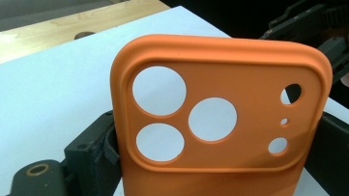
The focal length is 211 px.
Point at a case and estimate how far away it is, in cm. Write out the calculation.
Pixel: (218, 192)
Edges: (117, 133), (314, 133)
Size in pixels = 314 - 117 = 197 px
Real size ≈ 6.9 cm
Depth = focal length · real size / size in pixels = 211 · 6.9 / 197 = 7.4 cm
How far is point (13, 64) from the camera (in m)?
0.291
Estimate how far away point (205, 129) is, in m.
0.303
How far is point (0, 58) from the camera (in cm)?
31.8
